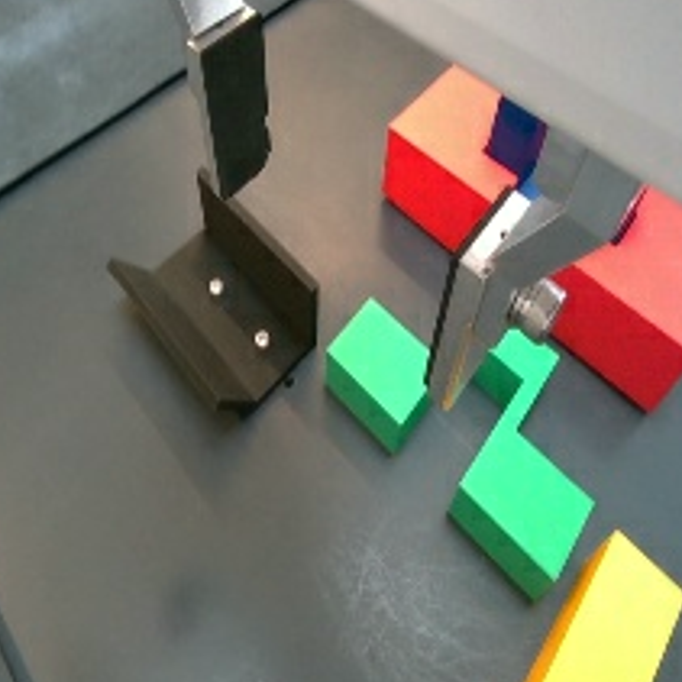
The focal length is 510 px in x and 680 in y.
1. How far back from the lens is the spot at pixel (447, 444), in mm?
From the viewpoint of this photo, the spot at pixel (447, 444) is 330 millimeters away.
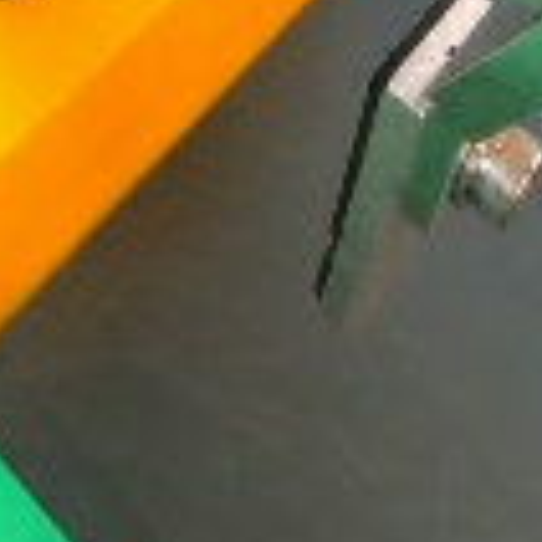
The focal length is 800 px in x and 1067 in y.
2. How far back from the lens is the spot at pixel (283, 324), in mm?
From the viewpoint of this photo, the spot at pixel (283, 324) is 182 millimeters away.
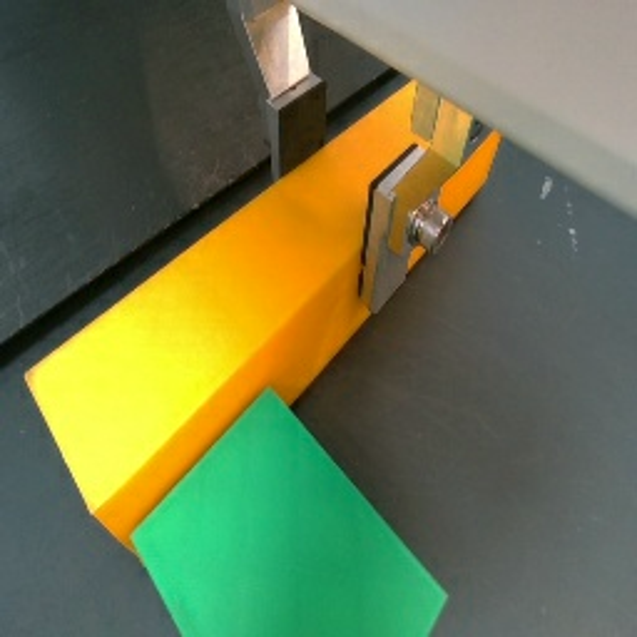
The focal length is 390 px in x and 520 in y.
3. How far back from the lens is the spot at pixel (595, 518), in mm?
From the viewpoint of this photo, the spot at pixel (595, 518) is 124 millimeters away.
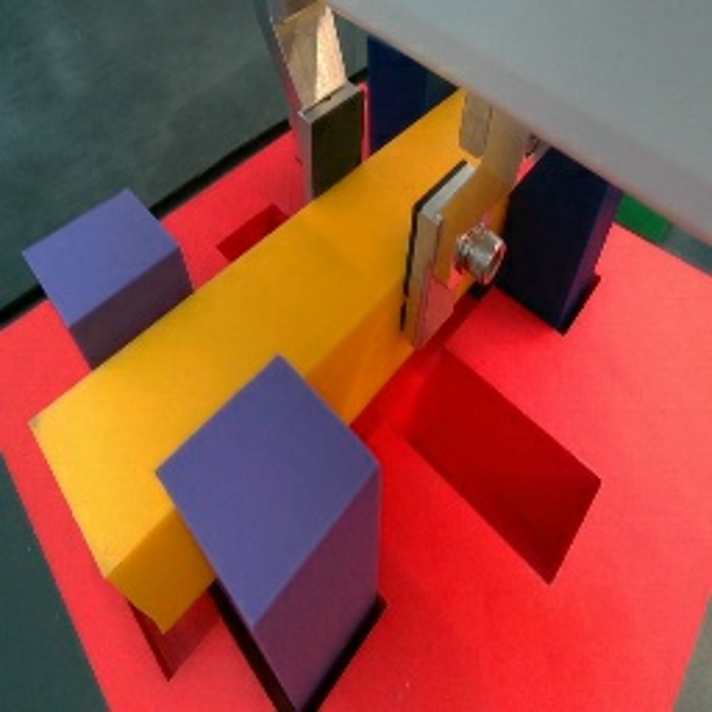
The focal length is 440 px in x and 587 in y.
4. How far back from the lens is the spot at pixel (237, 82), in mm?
From the viewpoint of this photo, the spot at pixel (237, 82) is 329 millimeters away.
